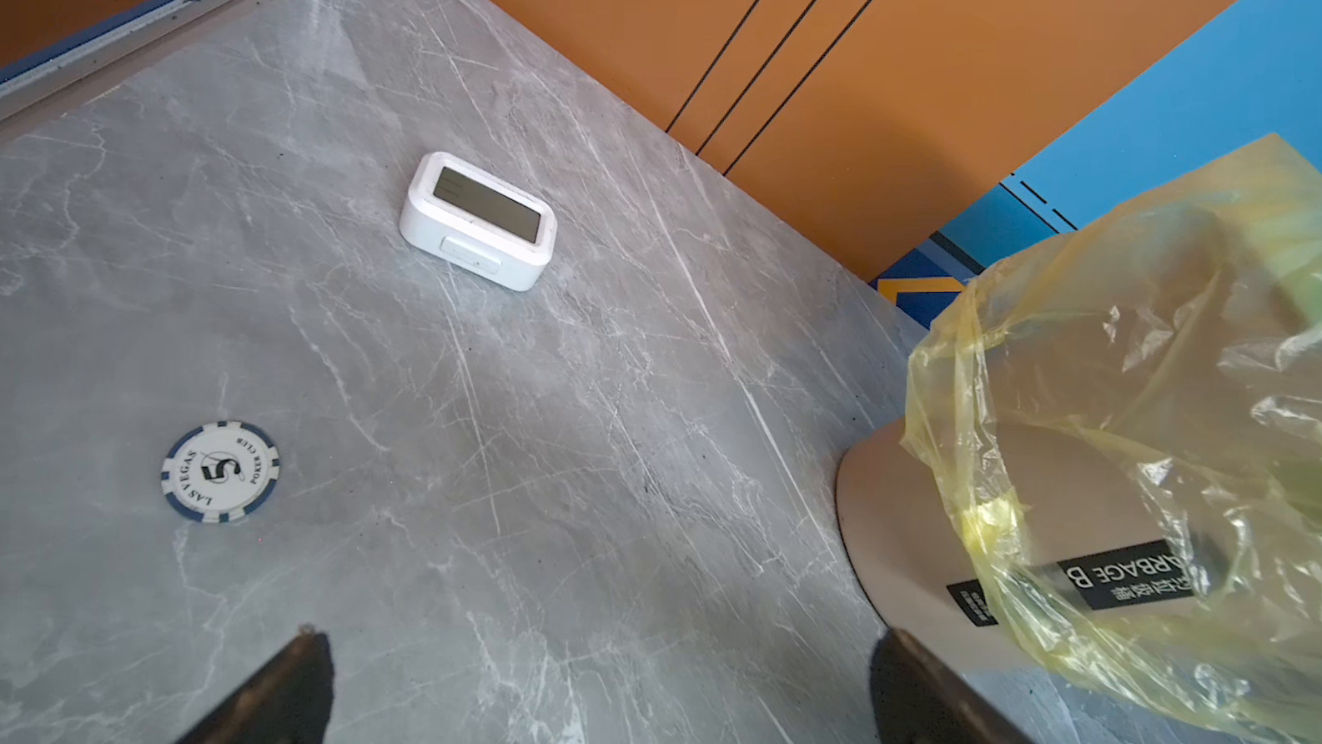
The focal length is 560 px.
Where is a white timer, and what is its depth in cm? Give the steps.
Location: (470, 219)
Opposite edges: (409, 190), (551, 253)
Span in pixels = √((551 − 409)² + (253 − 190)²) = 155 px
Actual span ≈ 8.6 cm
Distance from the camera = focal length × actual span / span in pixels = 560 × 8.6 / 155 = 31.1 cm
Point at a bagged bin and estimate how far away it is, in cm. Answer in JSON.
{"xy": [1193, 334], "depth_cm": 22.0}
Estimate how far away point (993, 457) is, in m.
0.272
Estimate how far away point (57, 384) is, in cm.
21.9
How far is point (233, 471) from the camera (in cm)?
23.1
